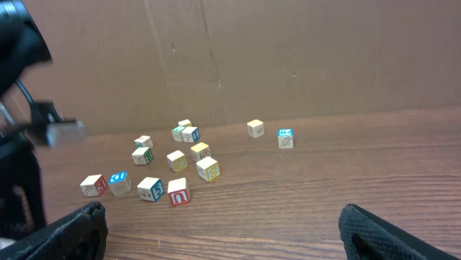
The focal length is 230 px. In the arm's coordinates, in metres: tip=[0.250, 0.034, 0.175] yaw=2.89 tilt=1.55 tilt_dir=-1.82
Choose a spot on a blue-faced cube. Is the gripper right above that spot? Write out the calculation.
Blue-faced cube: at (285, 133)
Where the gripper would land: below the picture
Offset right in the picture ≈ 0.087 m
Offset up in the picture ≈ 0.360 m
Picture right, in the arm's axes = (cos(yaw), sin(yaw)) = (cos(2.89), sin(2.89)) = (-0.969, 0.249)
Picture up, in the arm's axes = (-sin(yaw), cos(yaw)) = (-0.249, -0.969)
Move = offset right × picture right + offset up × picture up = 0.087 × (-0.969, 0.249) + 0.360 × (-0.249, -0.969) = (-0.174, -0.327) m
Target = tip + move = (0.250, 0.034) + (-0.174, -0.327) = (0.076, -0.293) m
Distance to move = √((-0.174)² + (-0.327)²) = 0.370 m
Lined up (within 0.02 m)? 0.370 ≥ 0.02, so no
